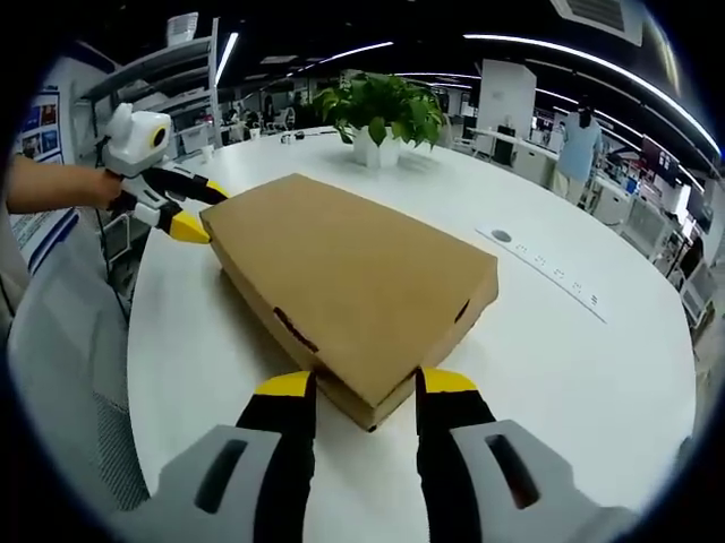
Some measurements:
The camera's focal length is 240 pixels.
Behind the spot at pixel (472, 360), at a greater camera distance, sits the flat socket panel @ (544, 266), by 11.4 centimetres.
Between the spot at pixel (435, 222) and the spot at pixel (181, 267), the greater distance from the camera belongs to the spot at pixel (435, 222).
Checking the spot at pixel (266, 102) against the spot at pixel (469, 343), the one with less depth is the spot at pixel (469, 343).
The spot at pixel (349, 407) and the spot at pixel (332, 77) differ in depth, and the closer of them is the spot at pixel (349, 407).
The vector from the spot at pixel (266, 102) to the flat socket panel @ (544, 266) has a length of 661.8 centimetres.
